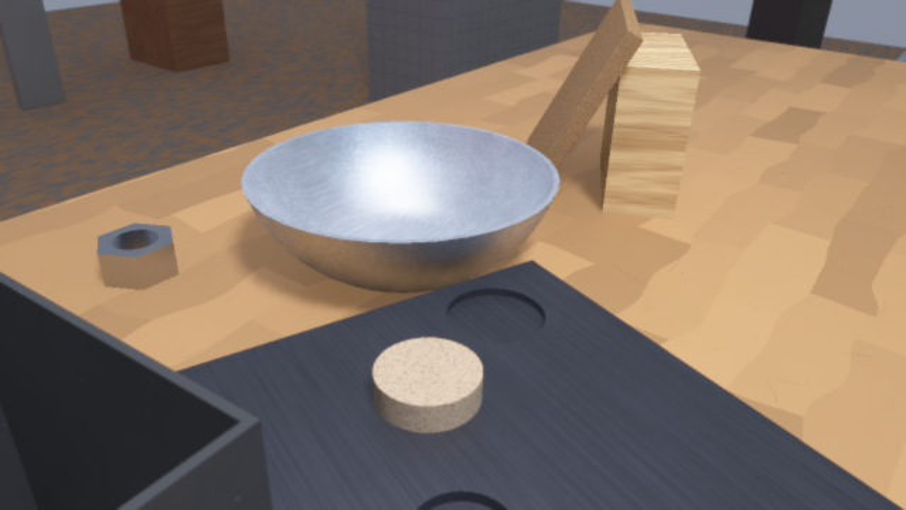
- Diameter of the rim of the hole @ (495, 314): 4 centimetres
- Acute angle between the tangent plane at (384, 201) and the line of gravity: 52°
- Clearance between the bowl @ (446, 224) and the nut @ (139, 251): 5 centimetres
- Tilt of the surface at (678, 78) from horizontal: 90°
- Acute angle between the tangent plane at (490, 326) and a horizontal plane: 0°
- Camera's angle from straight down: 61°
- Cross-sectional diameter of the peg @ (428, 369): 4 centimetres
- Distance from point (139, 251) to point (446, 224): 18 centimetres
